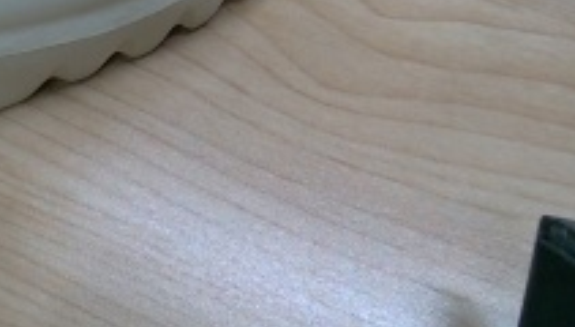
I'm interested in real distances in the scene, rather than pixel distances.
The direct distance between pixel (72, 96) and pixel (28, 23) works out to 0.9 inches.
distance from pixel (385, 211) to pixel (243, 94) is roughly 1.6 inches
In the real scene, pixel (205, 175) and pixel (521, 205) are separated by 2.5 inches, point to point.
Pixel (72, 96) appears at a camera distance of 5.1 inches.
Seen from the camera, pixel (385, 211) lies at a depth of 4.8 inches.
Comparing how far pixel (352, 72) and pixel (28, 23) are from the camera, the farther is pixel (352, 72).
The z-distance from the camera to pixel (521, 205) is 4.9 inches.
Looking through the camera, pixel (205, 175) is about 4.8 inches away.
